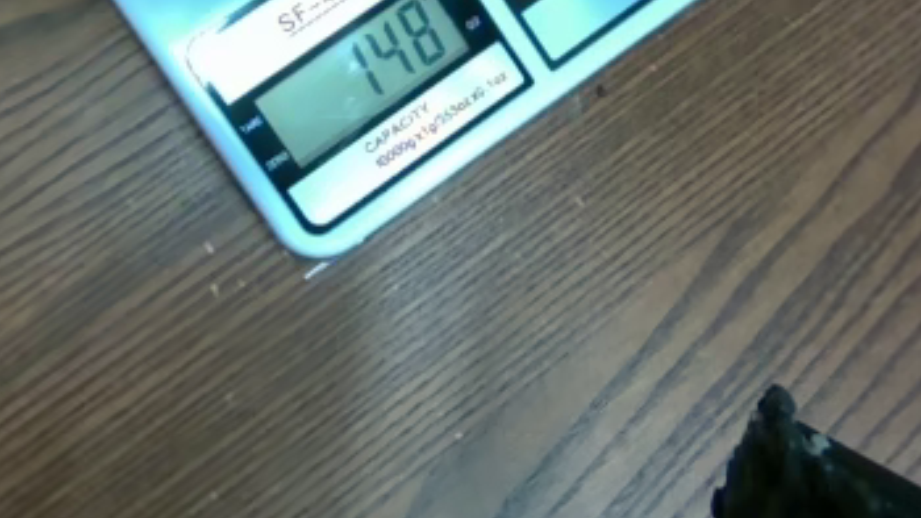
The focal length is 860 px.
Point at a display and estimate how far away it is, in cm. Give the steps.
Pixel: (385, 59)
Endpoints: (277, 132), (448, 15)
Apparent size = sqrt((448 - 277)^2 + (132 - 15)^2) = 207 px
Actual size ≈ 5.1 cm
Depth = focal length * actual size / apparent size = 860 * 5.1 / 207 = 21.2 cm
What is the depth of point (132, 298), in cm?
21.7
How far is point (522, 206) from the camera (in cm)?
22.7
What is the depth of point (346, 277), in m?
0.222
